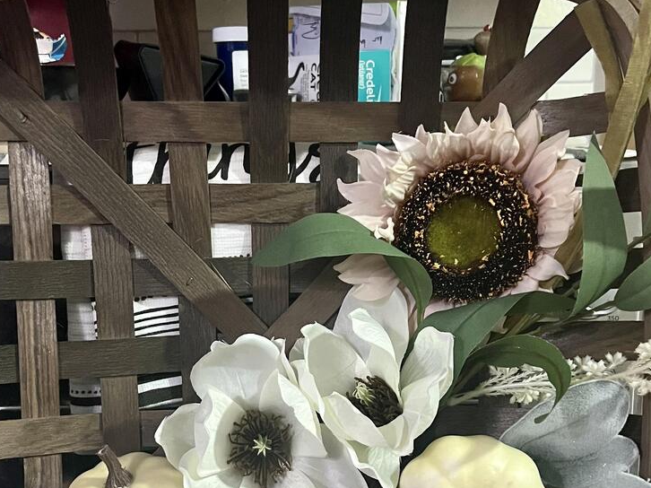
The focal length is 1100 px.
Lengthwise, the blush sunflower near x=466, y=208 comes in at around 13.8 centimeters.
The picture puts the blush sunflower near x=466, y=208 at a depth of 60.2 centimeters.
